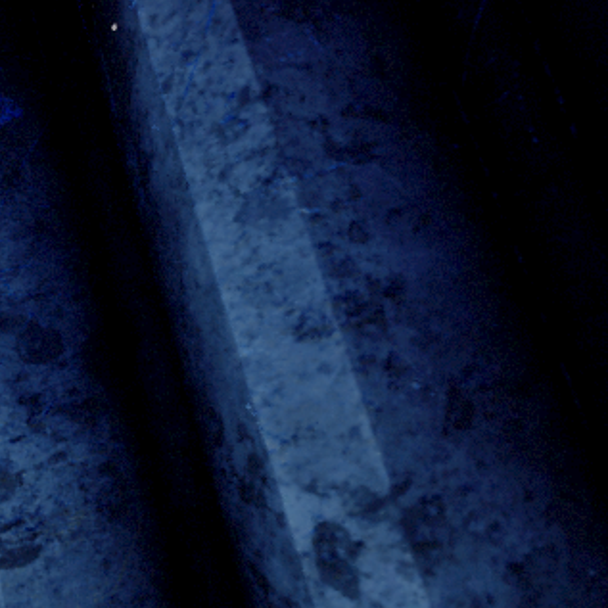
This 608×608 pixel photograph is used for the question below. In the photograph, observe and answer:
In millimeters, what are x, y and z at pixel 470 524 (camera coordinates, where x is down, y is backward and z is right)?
(193, -560, 141)

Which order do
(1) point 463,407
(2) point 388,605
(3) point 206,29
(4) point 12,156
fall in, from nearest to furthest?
(2) point 388,605
(1) point 463,407
(3) point 206,29
(4) point 12,156

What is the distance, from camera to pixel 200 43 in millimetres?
628

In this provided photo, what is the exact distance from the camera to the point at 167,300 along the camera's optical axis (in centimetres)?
77

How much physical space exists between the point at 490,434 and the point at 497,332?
10 cm

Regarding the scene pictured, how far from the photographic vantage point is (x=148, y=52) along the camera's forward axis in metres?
0.66

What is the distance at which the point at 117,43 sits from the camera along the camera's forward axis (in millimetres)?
743

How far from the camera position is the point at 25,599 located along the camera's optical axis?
70 centimetres

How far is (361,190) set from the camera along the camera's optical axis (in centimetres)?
61

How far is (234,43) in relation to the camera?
2.02 feet

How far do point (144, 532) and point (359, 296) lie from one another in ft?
1.44

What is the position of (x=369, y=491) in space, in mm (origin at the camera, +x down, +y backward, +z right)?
(165, -548, 53)

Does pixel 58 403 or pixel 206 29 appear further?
pixel 58 403

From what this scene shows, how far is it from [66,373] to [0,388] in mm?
85

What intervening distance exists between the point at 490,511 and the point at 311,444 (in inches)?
6.5

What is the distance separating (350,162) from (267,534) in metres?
0.38

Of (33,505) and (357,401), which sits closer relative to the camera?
(357,401)

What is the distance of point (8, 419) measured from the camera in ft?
2.44

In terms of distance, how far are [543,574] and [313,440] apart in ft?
0.75

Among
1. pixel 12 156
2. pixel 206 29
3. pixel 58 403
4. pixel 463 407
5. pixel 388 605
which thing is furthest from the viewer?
pixel 12 156

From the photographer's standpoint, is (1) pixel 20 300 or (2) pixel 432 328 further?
(1) pixel 20 300

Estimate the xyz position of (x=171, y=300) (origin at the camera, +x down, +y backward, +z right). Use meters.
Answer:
(0.00, -0.76, -0.17)

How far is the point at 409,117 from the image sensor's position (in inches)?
25.8
